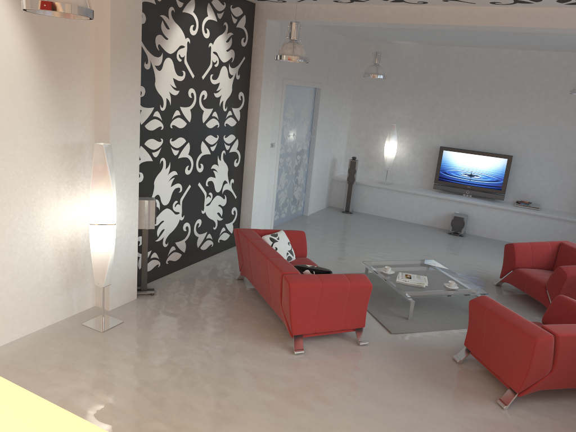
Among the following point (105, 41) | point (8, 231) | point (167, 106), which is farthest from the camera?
point (167, 106)

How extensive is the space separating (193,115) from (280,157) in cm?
269

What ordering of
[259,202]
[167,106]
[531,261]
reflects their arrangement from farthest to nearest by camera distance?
1. [259,202]
2. [531,261]
3. [167,106]

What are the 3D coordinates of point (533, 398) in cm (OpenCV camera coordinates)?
(214, 159, 436)

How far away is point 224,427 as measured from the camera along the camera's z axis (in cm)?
362

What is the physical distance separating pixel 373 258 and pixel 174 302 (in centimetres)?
339

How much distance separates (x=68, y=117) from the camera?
14.9 ft

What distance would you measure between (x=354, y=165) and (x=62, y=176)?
6.57 meters

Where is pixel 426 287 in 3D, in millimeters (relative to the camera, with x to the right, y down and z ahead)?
(1636, 843, 5911)

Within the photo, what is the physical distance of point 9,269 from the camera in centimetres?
431

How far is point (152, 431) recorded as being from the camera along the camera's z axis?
3508 millimetres

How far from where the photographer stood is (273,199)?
8.46 metres

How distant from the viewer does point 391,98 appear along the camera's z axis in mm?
10527

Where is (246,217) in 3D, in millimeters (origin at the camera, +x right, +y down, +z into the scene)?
(-628, 21, 7576)

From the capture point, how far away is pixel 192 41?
5.85m

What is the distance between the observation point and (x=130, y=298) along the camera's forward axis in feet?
18.0

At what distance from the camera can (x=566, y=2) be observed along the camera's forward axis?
4990mm

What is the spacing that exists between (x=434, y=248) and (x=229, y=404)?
18.3 feet

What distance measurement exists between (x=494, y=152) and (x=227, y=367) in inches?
297

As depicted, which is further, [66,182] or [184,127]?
[184,127]

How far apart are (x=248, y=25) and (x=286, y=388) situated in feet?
16.0

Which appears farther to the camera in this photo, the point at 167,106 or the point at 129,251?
the point at 167,106
